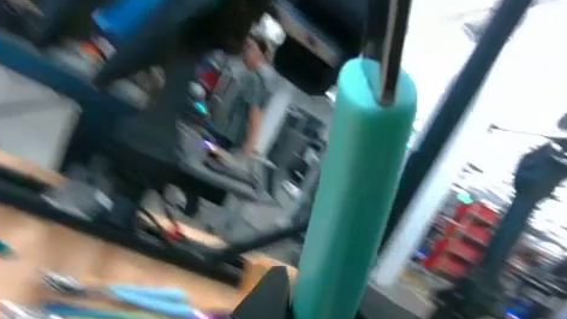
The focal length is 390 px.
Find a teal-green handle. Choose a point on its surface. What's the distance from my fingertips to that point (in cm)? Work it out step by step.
Where the fingertips would meet: at (310, 285), depth ≈ 11.0 cm
Teal-green handle: at (371, 129), depth ≈ 5.5 cm
Ahead = object depth - fingertip depth = 5.5 - 11.0 = -5.5 cm
Right of the fingertips ≈ 0.4 cm
Down from the fingertips ≈ -3.1 cm
Distance = sqrt(ahead^2 + right^2 + down^2) = sqrt((-5.5)^2 + 0.4^2 + (-3.1)^2) = 6.3 cm
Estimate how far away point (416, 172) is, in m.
0.57
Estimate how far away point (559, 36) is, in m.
2.65
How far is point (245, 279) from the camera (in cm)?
50.5
